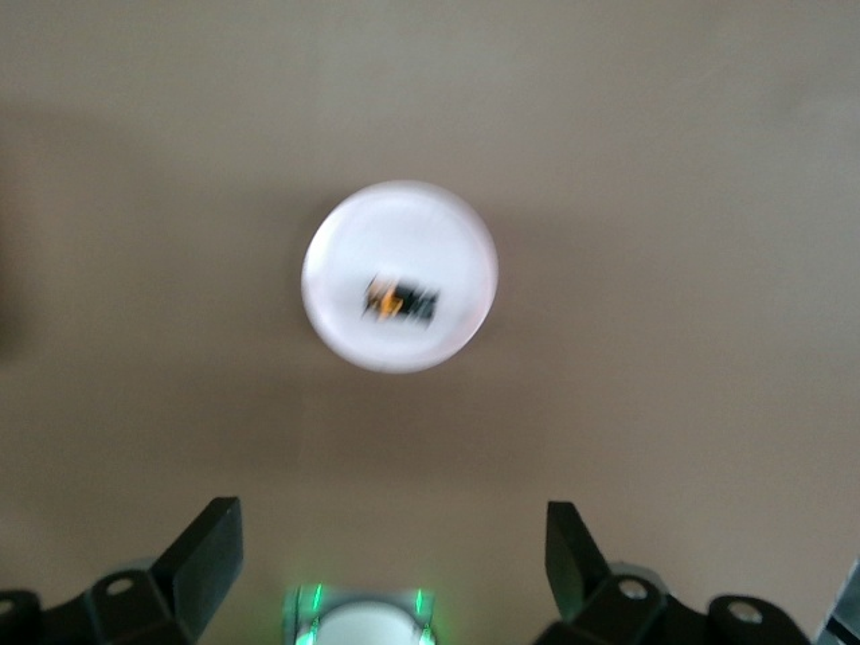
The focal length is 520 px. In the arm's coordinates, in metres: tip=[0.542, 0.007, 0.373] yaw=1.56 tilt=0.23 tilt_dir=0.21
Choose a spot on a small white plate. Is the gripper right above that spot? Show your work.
Small white plate: pixel (407, 235)
Where the gripper would land: (398, 257)
Error right in the image ~ 0.010 m
Error up in the image ~ 0.022 m
Image right, in the arm's axes = (cos(yaw), sin(yaw)) = (cos(1.56), sin(1.56)) = (0.011, 1.000)
Image up, in the arm's axes = (-sin(yaw), cos(yaw)) = (-1.000, 0.011)
Move = error right * image right + error up * image up = 0.010 * (0.011, 1.000) + 0.022 * (-1.000, 0.011) = (-0.022, 0.010) m
Target = tip + move = (0.542, 0.007) + (-0.022, 0.010) = (0.520, 0.017) m
Length of the move = sqrt((-0.022)**2 + 0.010**2) = 0.024 m
Lined up (within 0.02 m)? 0.024 >= 0.02, so no
